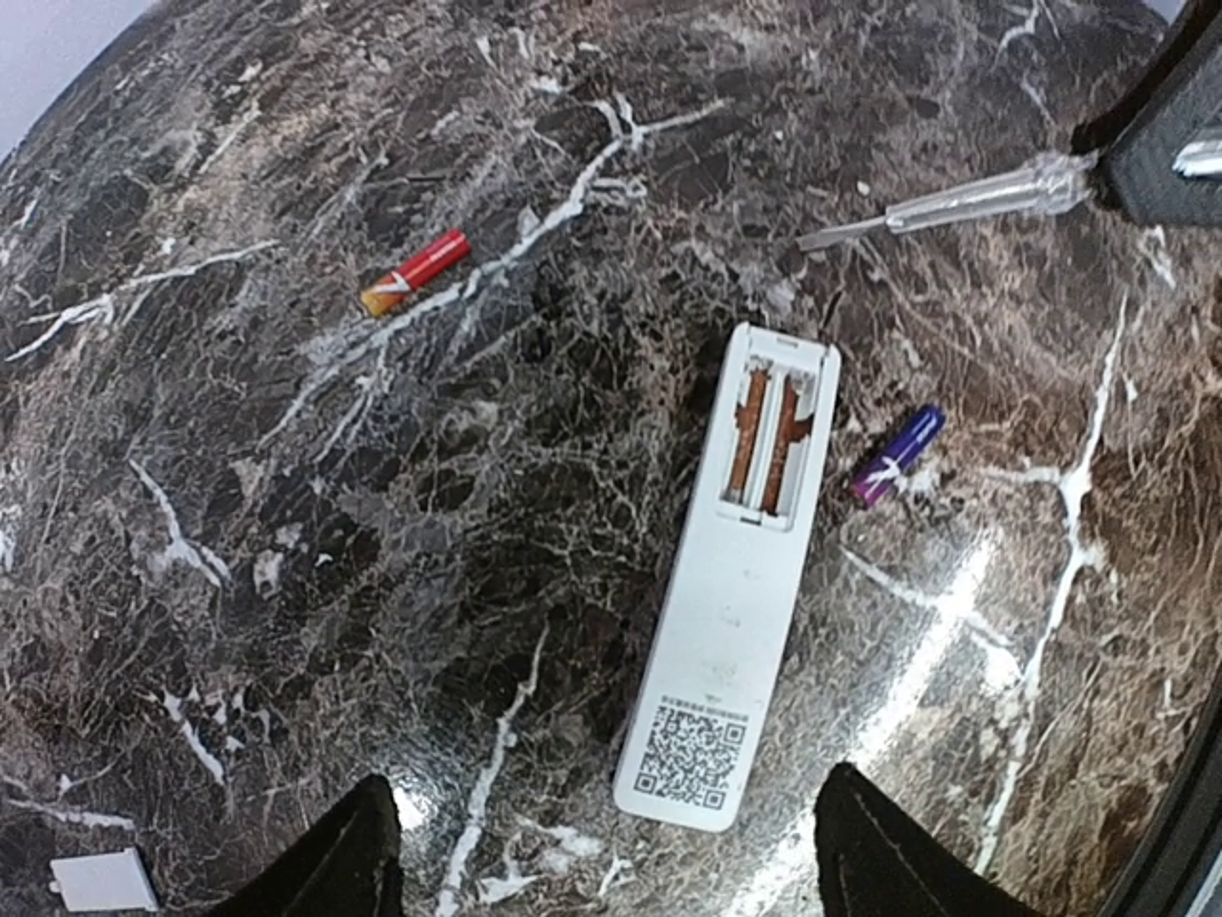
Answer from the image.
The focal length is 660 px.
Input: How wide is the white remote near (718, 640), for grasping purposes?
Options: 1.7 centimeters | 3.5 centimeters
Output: 3.5 centimeters
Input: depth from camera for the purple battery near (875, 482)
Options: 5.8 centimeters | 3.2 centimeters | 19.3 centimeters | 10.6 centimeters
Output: 19.3 centimeters
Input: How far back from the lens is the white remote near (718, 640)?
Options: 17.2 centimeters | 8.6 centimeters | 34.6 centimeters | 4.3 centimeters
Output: 17.2 centimeters
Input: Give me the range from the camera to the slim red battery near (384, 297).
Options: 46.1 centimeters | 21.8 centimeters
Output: 21.8 centimeters
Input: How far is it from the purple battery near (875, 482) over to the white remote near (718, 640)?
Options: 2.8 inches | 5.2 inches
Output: 2.8 inches
